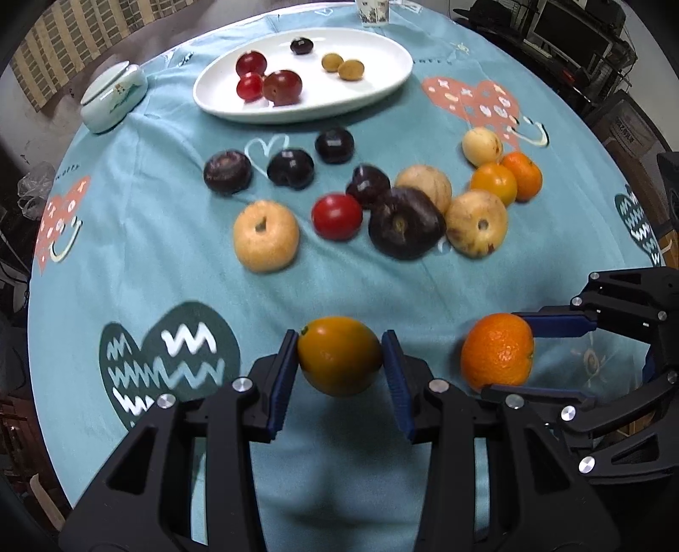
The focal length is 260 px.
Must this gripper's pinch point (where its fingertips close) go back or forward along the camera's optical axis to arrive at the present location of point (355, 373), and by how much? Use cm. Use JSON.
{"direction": "back", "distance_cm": 2.7}

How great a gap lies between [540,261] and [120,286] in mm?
349

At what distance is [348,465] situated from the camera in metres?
0.122

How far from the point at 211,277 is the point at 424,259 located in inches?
5.78

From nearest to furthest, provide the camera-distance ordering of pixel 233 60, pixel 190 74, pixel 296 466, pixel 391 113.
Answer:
pixel 296 466 < pixel 391 113 < pixel 233 60 < pixel 190 74

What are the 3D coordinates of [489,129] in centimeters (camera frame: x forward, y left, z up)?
(22.0, -16.4, 15.2)

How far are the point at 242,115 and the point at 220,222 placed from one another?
95 mm

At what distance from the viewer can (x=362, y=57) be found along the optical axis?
10.22 inches

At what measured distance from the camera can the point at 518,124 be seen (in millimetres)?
228

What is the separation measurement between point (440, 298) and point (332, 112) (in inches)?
6.81

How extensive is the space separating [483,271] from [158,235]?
0.841 ft

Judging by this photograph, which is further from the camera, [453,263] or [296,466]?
[453,263]

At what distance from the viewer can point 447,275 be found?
0.166 m

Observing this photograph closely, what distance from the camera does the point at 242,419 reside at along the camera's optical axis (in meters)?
0.065

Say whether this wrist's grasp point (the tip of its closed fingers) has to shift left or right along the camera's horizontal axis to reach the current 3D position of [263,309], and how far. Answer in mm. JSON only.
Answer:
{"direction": "left", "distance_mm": 47}

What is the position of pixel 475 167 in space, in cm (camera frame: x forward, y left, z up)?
(20.0, -12.3, 9.2)

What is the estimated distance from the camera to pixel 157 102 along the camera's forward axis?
0.259m

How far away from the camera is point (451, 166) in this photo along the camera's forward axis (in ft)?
0.652

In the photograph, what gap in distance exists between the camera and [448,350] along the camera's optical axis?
146 mm

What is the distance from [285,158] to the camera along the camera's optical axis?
6.94 inches

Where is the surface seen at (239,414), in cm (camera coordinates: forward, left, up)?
(6.4, 2.9, -4.3)

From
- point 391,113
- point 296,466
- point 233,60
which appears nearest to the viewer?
point 296,466

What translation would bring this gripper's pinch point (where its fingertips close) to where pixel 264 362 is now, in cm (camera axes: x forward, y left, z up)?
(-3.5, 2.9, -0.2)

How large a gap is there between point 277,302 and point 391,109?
8.30 inches

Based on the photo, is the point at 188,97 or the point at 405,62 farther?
the point at 188,97

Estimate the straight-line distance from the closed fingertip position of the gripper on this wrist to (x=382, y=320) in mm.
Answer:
36

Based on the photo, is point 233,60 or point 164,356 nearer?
point 164,356
